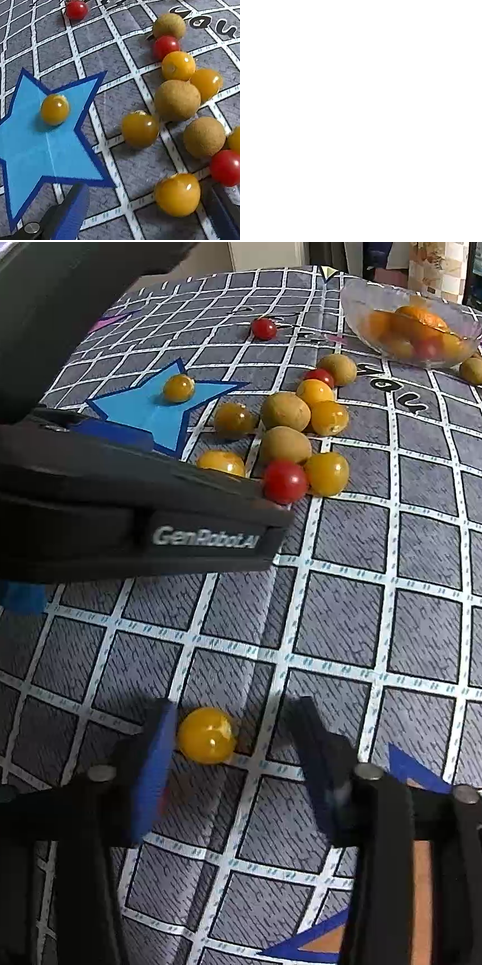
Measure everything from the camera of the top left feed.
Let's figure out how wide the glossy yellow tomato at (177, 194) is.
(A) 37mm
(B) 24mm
(B) 24mm
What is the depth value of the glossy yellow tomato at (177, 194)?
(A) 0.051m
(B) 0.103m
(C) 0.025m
(B) 0.103m
